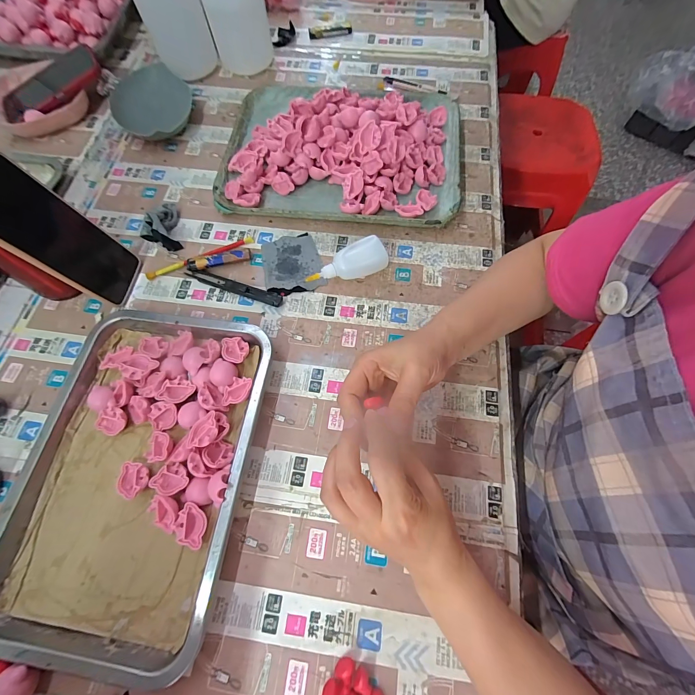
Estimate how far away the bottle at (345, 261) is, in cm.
40.5
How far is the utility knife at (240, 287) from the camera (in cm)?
40.8
